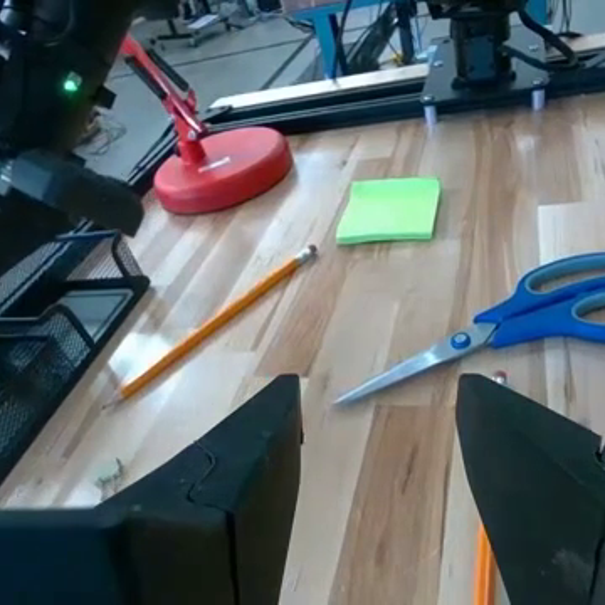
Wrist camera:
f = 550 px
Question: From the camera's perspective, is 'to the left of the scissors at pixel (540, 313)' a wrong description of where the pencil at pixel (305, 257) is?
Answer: no

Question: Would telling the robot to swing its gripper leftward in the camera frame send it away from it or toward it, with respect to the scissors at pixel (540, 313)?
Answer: away from it

